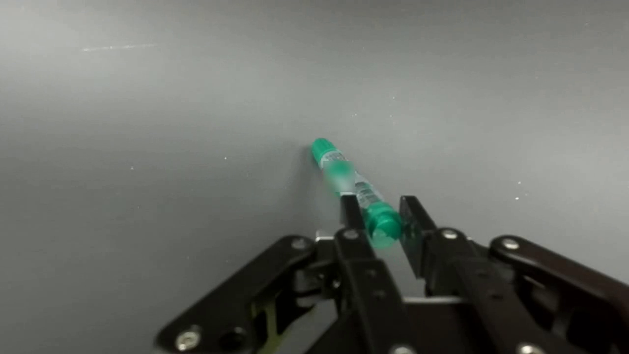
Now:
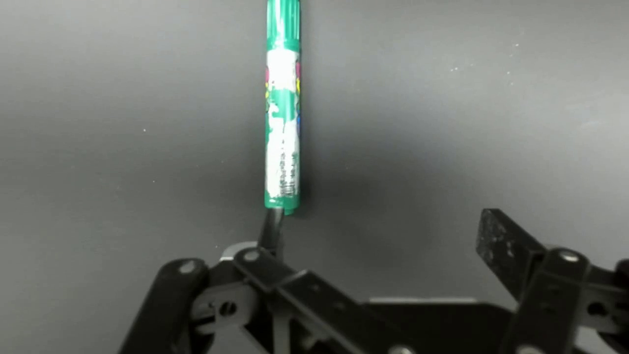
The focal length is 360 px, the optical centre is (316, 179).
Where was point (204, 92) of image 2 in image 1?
[179, 139]
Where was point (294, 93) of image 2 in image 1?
moved
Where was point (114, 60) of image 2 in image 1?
[111, 119]
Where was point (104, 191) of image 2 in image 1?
[99, 218]
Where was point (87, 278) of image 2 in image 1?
[80, 293]
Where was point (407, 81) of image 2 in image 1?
[324, 124]
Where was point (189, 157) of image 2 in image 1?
[167, 187]
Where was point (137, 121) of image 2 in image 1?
[128, 162]
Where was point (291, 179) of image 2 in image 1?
moved
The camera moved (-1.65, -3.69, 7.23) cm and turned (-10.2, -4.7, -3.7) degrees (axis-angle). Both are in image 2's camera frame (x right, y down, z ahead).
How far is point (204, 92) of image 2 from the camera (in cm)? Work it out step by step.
Match in image 1: (179, 139)
Lens distortion: small
Corrected for the turn = (179, 139) rotated by (10.2, 4.7, 3.7) degrees = (212, 66)
Disparity in y = 66 - 92 = -26 px
Pixels from centre = 66 - 179 = -113 px
Depth = (focal length * move down - pixels from centre * move ahead) / disparity = (360 * (-3.69) - (-113) * 7.23) / (-26) = (-1328.4 - (-816.99)) / (-26) = -511.41 / (-26) = 19.7 cm
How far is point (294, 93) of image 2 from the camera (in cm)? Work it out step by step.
Match in image 1: it moved, so can't triangulate
Depth by eye ≈ 18.6 cm
